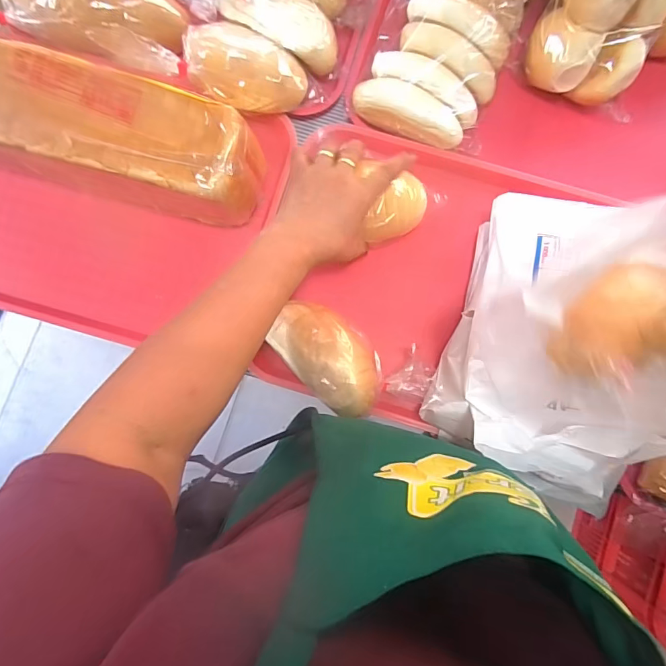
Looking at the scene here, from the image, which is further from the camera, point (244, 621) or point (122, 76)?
point (122, 76)

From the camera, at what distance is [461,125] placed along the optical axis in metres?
0.467

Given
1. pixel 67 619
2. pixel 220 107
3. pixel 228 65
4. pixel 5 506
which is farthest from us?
pixel 228 65

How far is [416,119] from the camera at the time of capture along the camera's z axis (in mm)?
461

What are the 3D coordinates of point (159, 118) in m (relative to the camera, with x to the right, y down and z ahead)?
(-0.156, -0.197, 0.409)

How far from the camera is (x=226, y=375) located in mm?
341

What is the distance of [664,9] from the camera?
1.307 feet

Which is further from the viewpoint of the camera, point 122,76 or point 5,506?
point 122,76

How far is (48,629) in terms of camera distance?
0.172 m

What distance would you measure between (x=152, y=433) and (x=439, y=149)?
0.407m

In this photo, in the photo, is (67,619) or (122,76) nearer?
(67,619)

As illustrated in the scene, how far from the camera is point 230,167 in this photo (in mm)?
406

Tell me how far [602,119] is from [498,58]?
0.500 ft

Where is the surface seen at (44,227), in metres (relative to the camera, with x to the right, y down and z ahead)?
(-0.329, -0.123, 0.528)

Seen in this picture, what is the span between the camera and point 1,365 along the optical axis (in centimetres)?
124.1

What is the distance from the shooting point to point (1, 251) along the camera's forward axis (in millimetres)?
526

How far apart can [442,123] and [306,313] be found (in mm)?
254

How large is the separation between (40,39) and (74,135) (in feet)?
0.626

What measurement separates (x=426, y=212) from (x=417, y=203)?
0.134 feet

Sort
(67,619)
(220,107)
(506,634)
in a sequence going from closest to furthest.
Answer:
(67,619) → (506,634) → (220,107)

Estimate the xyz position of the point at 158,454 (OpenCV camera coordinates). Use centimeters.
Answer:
(-11.3, 7.9, 30.1)

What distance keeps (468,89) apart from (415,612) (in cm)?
49.3

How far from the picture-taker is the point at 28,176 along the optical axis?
52.1 centimetres
